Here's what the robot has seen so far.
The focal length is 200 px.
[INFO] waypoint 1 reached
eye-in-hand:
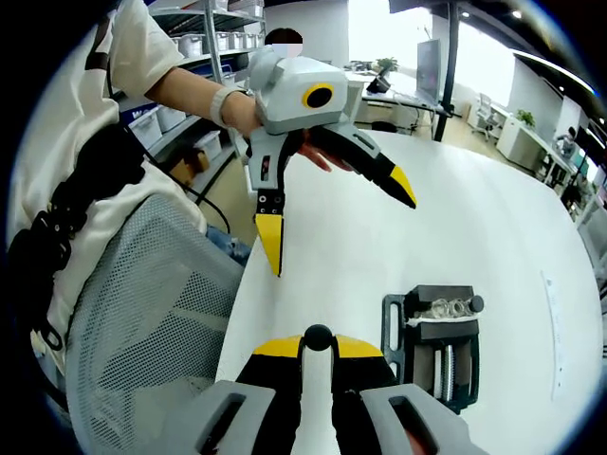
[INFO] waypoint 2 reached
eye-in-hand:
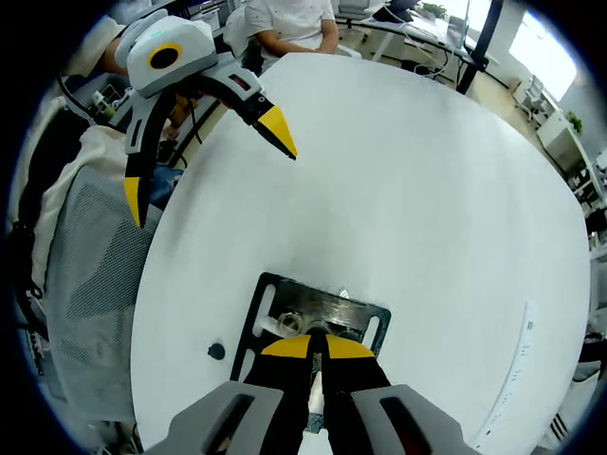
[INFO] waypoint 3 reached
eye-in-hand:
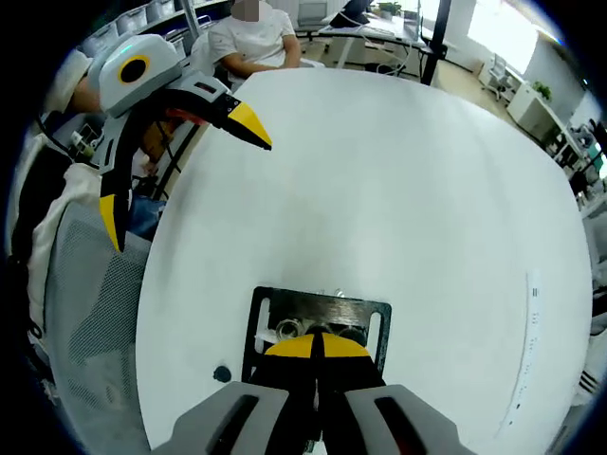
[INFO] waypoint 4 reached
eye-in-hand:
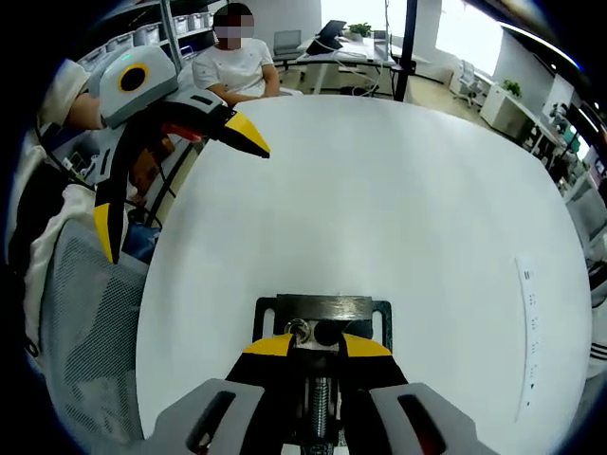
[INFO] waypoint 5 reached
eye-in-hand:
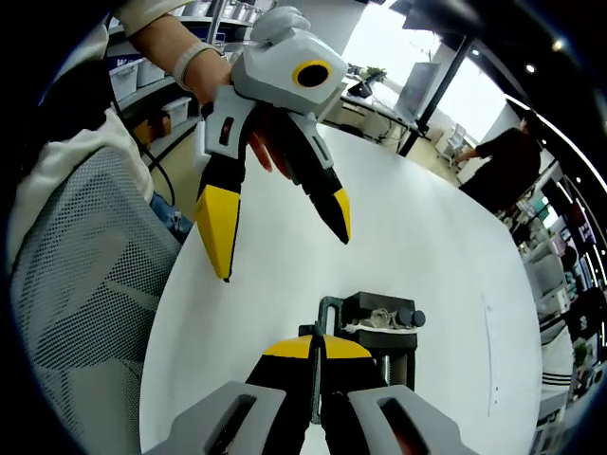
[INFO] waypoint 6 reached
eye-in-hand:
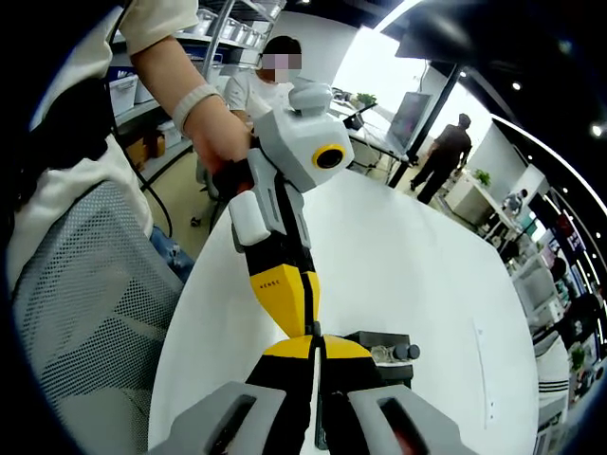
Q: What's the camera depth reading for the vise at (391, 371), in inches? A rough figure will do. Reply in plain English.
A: The estimated depth of the vise at (391, 371) from the camera is 7 inches.
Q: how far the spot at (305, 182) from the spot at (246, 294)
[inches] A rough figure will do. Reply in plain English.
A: The distance of the spot at (305, 182) from the spot at (246, 294) is about 6 inches.
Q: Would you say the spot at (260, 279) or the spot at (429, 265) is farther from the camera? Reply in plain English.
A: Between the spot at (260, 279) and the spot at (429, 265), the greater distance from the camera belongs to the spot at (429, 265).
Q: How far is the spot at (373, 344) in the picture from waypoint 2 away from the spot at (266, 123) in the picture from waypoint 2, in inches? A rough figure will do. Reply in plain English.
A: The distance of the spot at (373, 344) in the picture from waypoint 2 from the spot at (266, 123) in the picture from waypoint 2 is about 9 inches.
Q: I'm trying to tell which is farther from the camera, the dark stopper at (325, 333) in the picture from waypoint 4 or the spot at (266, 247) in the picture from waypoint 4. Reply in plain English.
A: Of the dark stopper at (325, 333) in the picture from waypoint 4 and the spot at (266, 247) in the picture from waypoint 4, the more distant from the viewpoint is the spot at (266, 247) in the picture from waypoint 4.
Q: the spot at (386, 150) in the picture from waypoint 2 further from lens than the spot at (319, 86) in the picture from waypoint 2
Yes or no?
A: no
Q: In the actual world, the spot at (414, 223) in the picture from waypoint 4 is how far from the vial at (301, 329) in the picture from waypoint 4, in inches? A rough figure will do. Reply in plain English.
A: The vial at (301, 329) in the picture from waypoint 4 lies at a distance from the spot at (414, 223) in the picture from waypoint 4 of about 8 inches.
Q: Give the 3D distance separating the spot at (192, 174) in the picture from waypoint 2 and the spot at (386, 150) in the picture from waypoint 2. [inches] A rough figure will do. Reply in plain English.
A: The Euclidean distance from the spot at (192, 174) in the picture from waypoint 2 to the spot at (386, 150) in the picture from waypoint 2 measures 11 inches.
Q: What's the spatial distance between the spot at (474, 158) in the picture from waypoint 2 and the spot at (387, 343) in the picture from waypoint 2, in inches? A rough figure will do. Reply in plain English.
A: distance from the spot at (474, 158) in the picture from waypoint 2 to the spot at (387, 343) in the picture from waypoint 2 is roughly 12 inches
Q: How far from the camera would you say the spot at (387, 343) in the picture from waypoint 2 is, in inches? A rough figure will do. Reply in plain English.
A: The spot at (387, 343) in the picture from waypoint 2 appears at a camera distance of 7 inches.
